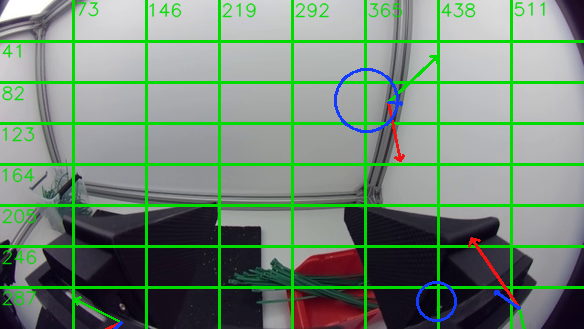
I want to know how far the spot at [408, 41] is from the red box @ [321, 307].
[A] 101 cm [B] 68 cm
B
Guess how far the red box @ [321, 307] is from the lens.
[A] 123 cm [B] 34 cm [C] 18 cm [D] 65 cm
B
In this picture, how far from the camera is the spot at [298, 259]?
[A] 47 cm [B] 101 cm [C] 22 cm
A
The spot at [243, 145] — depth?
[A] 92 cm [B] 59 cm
B
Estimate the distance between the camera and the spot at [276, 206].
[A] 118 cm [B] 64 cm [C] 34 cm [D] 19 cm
B
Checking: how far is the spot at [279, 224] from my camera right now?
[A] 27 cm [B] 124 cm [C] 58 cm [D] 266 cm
C
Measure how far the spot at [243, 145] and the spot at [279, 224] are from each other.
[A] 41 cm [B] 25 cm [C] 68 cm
B
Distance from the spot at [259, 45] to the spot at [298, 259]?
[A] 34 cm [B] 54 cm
B
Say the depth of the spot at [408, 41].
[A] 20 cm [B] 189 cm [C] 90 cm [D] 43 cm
D
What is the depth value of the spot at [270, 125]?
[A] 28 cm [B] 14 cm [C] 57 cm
C
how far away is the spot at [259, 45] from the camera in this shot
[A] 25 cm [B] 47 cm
B
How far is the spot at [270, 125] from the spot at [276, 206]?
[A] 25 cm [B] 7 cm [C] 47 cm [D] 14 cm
A
